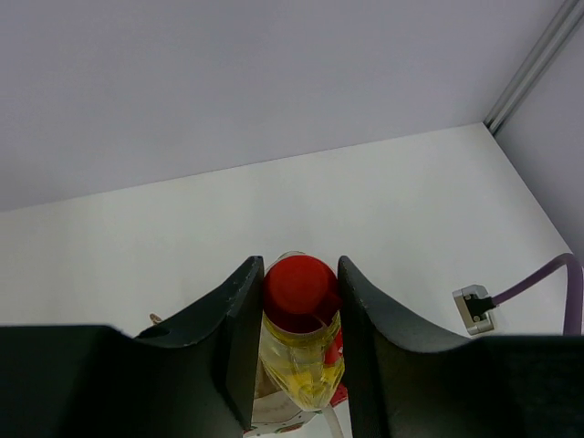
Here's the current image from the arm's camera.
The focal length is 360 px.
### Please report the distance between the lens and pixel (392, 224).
It's about 25.3in away.

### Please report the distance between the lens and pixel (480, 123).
It's about 30.7in away.

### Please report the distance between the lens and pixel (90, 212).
It's about 25.0in away.

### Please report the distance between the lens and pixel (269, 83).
It's about 21.3in away.

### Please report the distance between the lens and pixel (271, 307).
It's about 5.3in away.

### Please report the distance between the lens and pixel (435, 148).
It's about 29.1in away.

